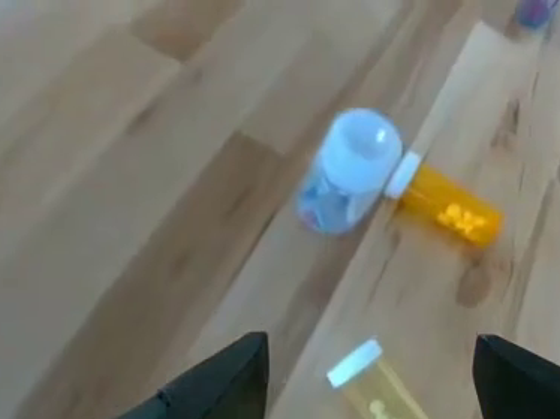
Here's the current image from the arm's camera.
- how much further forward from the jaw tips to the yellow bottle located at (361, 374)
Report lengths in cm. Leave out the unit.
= 10.1
